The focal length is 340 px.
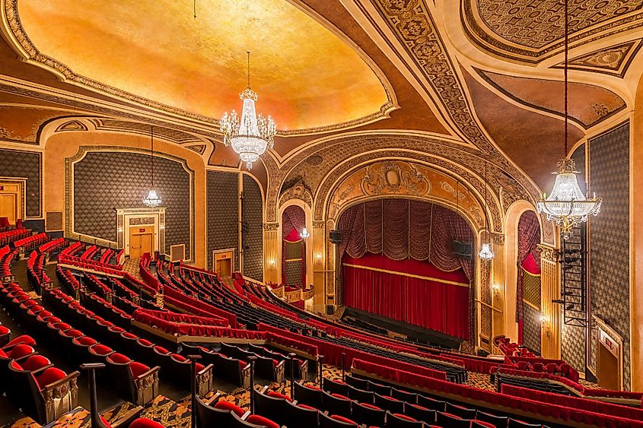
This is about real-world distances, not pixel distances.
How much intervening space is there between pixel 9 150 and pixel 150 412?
10.1 metres

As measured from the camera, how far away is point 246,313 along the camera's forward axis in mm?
7332

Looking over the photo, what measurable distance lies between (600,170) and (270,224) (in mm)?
11337

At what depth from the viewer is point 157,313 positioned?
16.0 feet

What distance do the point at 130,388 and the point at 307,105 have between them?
337 inches

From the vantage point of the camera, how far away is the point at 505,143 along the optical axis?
704 centimetres

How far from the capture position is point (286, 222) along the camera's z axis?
15.5 metres

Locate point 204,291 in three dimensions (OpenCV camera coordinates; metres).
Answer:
(-3.01, 1.99, 8.65)

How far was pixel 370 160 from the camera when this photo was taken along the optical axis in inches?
522

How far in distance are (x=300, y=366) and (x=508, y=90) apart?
5.06 metres

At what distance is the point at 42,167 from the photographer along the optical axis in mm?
9672

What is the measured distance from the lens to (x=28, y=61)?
5.28 metres

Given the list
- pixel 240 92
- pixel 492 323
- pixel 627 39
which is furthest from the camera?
pixel 492 323

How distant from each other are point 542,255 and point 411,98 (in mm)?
5762

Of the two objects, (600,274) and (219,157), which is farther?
(219,157)

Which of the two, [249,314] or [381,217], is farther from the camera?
[381,217]

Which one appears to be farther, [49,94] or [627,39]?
[49,94]

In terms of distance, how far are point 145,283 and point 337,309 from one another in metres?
9.68

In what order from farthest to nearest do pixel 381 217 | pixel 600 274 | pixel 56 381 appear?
pixel 381 217
pixel 600 274
pixel 56 381

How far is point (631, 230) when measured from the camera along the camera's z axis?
507 centimetres

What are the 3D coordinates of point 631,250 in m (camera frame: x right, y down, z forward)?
(4.69, 0.55, 5.09)

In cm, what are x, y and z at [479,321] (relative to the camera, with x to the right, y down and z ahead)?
(573, 393, 1225)

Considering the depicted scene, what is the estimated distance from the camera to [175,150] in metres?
12.2
